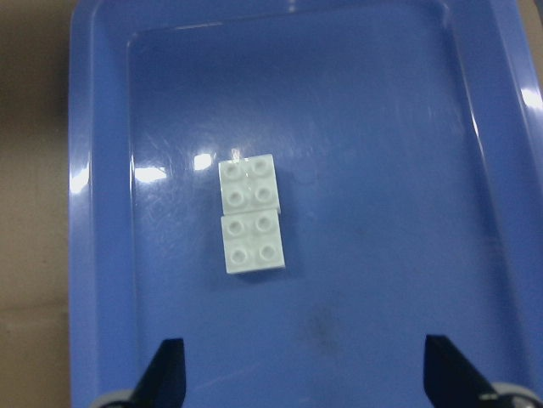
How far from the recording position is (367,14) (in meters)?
0.264

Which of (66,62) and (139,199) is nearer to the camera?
(139,199)

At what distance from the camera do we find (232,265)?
0.211 metres

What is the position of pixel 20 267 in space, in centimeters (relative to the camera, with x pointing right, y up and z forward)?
(-15.6, -4.0, 23.8)

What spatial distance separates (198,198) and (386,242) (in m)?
0.117

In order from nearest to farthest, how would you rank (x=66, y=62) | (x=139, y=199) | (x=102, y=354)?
1. (x=102, y=354)
2. (x=139, y=199)
3. (x=66, y=62)

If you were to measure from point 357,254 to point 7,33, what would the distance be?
0.929ft

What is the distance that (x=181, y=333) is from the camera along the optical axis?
0.225 m

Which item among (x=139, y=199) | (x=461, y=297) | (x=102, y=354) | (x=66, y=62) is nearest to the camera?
(x=102, y=354)

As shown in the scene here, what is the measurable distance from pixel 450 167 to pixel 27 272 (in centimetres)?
26.5

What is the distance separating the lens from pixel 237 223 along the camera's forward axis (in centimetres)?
21.5

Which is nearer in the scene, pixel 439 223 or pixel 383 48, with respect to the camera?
pixel 439 223

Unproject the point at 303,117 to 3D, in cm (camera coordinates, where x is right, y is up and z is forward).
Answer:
(1.7, 5.3, 25.0)

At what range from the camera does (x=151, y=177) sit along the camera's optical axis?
246mm

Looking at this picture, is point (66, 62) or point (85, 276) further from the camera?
point (66, 62)

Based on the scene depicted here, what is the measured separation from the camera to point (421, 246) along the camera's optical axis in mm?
229

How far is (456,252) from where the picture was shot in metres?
0.228

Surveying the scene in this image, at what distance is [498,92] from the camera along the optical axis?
0.753 feet

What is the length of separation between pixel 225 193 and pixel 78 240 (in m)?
0.083

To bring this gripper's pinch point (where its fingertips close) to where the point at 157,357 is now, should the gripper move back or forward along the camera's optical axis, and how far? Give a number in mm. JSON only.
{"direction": "back", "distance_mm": 30}

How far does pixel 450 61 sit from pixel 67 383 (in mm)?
305

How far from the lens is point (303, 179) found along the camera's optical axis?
241mm

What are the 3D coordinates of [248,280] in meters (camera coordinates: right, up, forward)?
(-0.017, -0.046, 0.230)

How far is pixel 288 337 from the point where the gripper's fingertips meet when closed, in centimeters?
6.5

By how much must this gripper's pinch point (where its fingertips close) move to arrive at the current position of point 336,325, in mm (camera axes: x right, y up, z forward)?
(23, -10, 63)

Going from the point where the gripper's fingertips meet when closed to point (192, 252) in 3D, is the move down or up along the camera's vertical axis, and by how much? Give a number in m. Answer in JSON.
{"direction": "up", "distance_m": 0.029}

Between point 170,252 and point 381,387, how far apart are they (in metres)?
0.142
